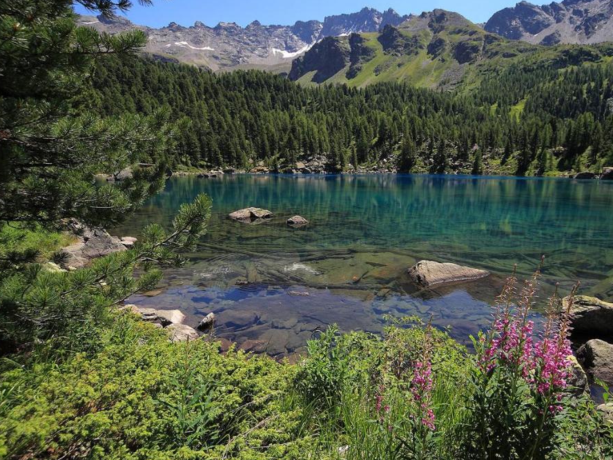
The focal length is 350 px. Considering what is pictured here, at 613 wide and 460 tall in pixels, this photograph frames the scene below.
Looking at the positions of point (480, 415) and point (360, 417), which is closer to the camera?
point (480, 415)

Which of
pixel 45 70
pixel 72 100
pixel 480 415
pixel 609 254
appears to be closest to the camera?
pixel 480 415

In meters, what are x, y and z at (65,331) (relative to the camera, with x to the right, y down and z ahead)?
(-4.04, 1.74, 6.69)

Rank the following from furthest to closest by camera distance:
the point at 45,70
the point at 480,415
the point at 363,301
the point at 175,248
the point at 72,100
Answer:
the point at 363,301 → the point at 175,248 → the point at 72,100 → the point at 45,70 → the point at 480,415

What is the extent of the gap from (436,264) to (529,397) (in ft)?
56.0

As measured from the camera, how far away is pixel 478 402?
3.50m

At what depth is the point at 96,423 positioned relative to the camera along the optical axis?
4.37 meters

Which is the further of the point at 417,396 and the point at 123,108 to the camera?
the point at 123,108

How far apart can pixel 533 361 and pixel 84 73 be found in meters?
7.46

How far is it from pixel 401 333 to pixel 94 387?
6.64 m

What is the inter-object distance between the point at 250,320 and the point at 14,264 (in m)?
8.78

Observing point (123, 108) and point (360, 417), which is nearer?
point (360, 417)

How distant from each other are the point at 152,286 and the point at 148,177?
2410 millimetres

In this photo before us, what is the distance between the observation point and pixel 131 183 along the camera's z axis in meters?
8.26

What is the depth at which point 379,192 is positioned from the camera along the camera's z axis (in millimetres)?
74392

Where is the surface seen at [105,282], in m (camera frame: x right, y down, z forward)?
(-3.91, 1.07, 7.71)

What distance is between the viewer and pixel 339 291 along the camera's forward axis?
58.5ft

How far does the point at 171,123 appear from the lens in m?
7.92

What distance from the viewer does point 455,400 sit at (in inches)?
228

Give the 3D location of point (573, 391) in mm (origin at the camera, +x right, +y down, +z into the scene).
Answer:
(5808, 3517, 6833)

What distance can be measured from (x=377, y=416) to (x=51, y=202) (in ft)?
20.7

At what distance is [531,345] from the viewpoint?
355 cm

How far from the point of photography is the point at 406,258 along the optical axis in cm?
2326
